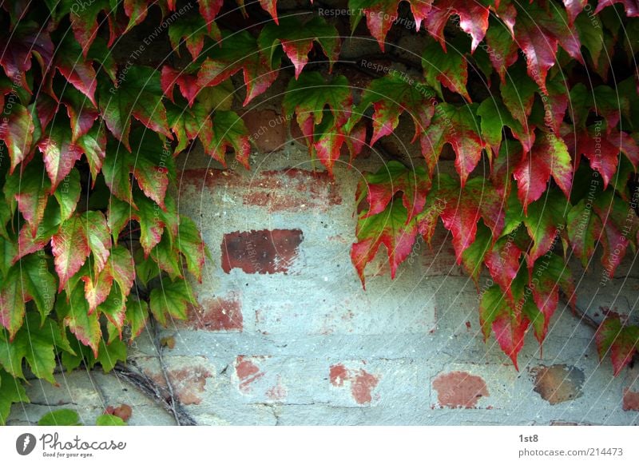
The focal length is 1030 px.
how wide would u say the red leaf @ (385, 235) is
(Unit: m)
0.10 metres

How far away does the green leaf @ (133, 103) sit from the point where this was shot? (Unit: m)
1.36 metres

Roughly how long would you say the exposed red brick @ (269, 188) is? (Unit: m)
0.23 metres

